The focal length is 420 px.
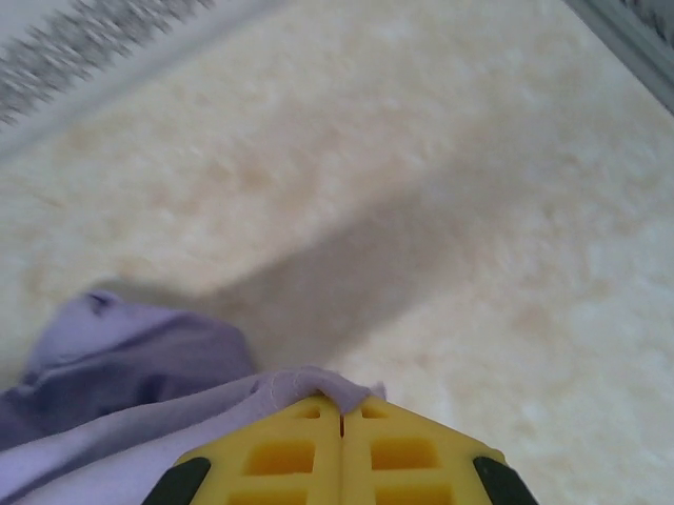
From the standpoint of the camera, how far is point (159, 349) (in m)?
0.347

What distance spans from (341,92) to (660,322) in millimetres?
333

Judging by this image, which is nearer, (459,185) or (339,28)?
(459,185)

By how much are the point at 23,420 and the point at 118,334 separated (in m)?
0.102

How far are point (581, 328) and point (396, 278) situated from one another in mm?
135

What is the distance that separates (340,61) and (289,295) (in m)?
0.256

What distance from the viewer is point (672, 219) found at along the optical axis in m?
0.289

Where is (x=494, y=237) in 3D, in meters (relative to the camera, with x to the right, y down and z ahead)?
(0.123, -0.015, 0.323)

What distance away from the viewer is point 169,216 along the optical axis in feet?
1.422

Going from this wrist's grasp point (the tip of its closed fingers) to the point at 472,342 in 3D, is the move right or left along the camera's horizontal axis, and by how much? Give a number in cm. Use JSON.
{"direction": "right", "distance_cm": 9.8}

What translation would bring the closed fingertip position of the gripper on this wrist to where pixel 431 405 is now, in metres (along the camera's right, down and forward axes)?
(0.067, 0.071, 0.202)

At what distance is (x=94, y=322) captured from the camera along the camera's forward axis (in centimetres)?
36.5

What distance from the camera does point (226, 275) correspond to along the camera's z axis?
1.268 feet

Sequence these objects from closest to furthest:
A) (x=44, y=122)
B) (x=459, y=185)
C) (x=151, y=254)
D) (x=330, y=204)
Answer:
(x=459, y=185), (x=330, y=204), (x=151, y=254), (x=44, y=122)

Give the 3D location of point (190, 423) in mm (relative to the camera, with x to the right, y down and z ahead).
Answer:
(-83, 94, 233)

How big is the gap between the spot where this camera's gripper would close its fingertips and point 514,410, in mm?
230

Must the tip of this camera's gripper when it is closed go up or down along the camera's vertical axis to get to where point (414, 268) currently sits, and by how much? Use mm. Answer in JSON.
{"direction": "up", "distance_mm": 26}

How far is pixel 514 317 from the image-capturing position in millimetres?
298

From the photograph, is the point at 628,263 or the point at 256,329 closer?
the point at 628,263

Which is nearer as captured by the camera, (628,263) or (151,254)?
(628,263)

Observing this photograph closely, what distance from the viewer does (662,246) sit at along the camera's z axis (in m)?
0.285

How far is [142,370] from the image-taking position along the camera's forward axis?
337 mm

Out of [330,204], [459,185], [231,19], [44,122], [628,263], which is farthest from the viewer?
[44,122]

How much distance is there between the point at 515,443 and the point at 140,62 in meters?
0.572

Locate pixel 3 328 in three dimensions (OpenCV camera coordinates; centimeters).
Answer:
(-36.8, 7.9, 45.1)

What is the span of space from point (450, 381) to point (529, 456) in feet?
0.218

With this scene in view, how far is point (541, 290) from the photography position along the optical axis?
0.299m
